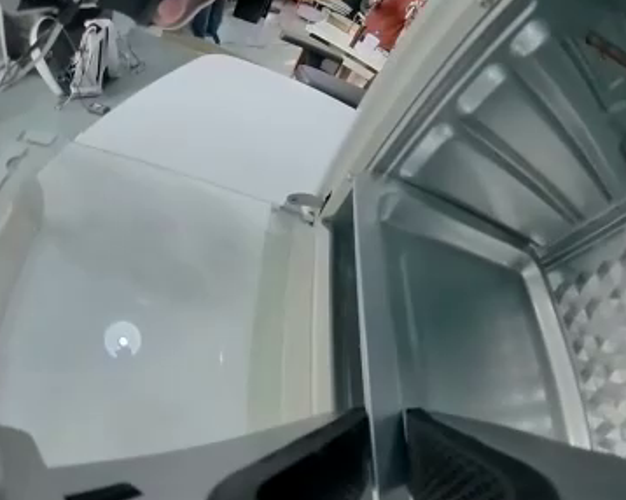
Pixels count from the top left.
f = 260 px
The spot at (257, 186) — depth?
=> 22.2cm
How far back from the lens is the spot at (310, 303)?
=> 16.8cm
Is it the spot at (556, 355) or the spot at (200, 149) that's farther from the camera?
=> The spot at (200, 149)
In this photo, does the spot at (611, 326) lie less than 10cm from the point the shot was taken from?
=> Nope
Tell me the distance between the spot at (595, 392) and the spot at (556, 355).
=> 6.8cm
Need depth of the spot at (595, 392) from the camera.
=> 12.7cm
